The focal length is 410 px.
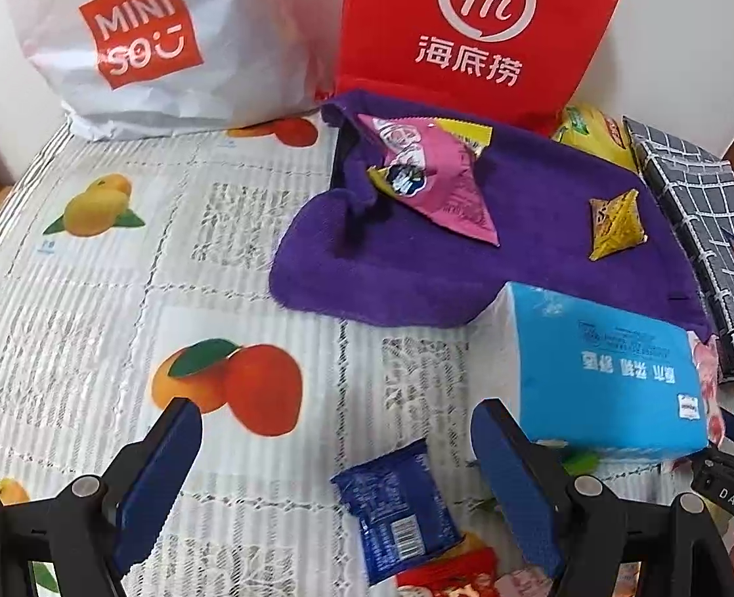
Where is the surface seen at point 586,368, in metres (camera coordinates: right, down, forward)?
(0.109, 0.034, 0.176)

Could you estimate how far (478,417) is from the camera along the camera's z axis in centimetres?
10.7

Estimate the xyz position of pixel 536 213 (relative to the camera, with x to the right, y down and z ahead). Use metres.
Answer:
(0.149, -0.073, 0.325)

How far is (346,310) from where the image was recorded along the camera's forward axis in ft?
0.75

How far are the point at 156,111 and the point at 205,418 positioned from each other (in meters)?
0.25

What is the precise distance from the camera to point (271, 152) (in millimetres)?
310

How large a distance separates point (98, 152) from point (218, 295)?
0.656ft

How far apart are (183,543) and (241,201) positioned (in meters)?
0.22

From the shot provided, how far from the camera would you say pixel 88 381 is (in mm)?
182

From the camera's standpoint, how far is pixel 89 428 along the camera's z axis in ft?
0.55

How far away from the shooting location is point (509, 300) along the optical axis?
19.7 cm

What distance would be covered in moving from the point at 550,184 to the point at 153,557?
16.49 inches

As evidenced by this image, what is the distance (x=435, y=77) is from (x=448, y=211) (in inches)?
5.64

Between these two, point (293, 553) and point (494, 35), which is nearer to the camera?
point (293, 553)

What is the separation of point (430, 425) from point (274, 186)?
20.0 cm

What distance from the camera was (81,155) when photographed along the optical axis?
27.5 cm

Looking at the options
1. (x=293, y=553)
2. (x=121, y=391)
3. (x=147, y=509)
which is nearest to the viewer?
(x=147, y=509)

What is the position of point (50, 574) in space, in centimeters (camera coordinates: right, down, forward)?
(-15.7, 14.3, 11.9)

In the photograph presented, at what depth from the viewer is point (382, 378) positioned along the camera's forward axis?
0.22 metres

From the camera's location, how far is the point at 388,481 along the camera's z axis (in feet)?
0.57

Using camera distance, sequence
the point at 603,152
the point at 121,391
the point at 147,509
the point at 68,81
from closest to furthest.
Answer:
the point at 147,509
the point at 121,391
the point at 68,81
the point at 603,152

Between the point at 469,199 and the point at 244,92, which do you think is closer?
the point at 469,199

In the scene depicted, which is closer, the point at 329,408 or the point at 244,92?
the point at 329,408
